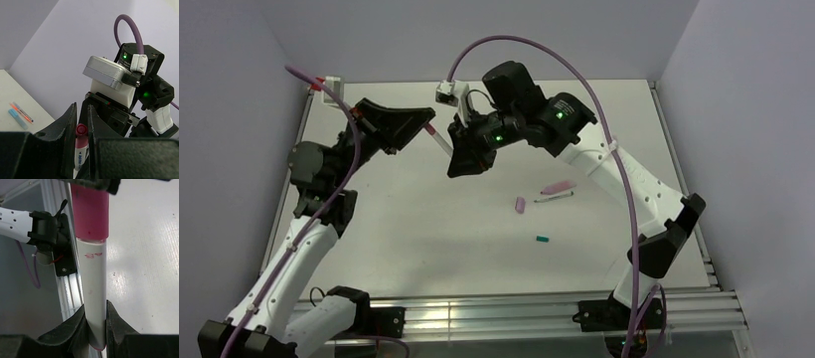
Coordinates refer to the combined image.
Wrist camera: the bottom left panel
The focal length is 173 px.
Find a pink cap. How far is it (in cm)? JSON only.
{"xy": [91, 212], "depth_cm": 6.1}
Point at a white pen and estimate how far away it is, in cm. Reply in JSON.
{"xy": [94, 288], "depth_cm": 8.7}
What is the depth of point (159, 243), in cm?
45.0
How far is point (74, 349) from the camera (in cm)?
6.9
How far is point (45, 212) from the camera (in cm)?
43.3
